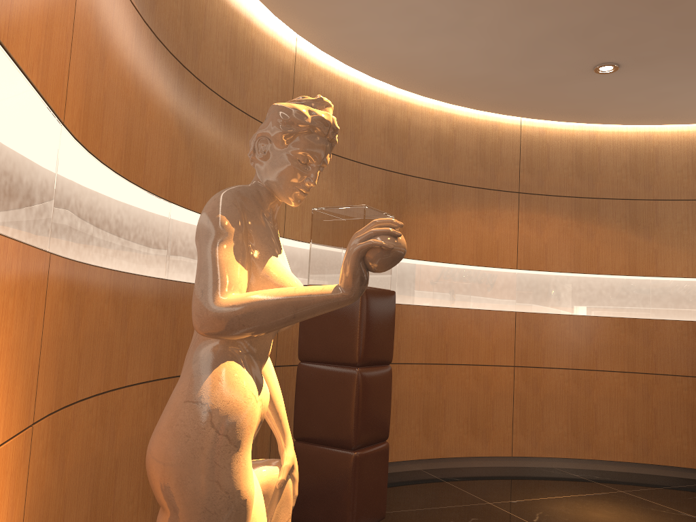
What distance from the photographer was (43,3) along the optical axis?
1580 mm

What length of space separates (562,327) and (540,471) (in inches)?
52.9

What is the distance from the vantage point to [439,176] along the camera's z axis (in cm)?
556

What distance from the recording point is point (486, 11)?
3.88 m

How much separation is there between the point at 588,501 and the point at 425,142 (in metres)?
3.26

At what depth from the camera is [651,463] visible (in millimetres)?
5597

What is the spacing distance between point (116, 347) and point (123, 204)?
0.62 metres

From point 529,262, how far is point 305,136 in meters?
4.76

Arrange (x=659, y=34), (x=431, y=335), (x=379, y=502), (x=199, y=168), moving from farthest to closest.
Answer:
(x=431, y=335) > (x=659, y=34) > (x=379, y=502) > (x=199, y=168)

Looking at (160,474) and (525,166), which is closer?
(160,474)

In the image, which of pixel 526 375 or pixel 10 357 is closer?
pixel 10 357

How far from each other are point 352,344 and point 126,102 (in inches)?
72.5

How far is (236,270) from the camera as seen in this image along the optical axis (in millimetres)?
1243

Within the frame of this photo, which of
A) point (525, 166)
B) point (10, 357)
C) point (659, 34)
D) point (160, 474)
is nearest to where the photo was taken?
point (160, 474)

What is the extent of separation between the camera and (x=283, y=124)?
1403 mm

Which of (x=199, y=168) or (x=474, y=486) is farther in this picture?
(x=474, y=486)

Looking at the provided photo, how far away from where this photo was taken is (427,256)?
5444 mm

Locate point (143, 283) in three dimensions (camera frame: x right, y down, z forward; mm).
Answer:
(-978, 109, 2877)

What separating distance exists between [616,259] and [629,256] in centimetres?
12

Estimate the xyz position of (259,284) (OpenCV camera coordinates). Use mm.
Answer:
(-193, 51, 1310)

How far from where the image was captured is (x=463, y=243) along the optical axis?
5.62 meters

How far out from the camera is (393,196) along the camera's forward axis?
5.27 m

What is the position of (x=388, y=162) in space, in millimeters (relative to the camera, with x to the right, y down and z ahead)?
(353, -856, 5255)
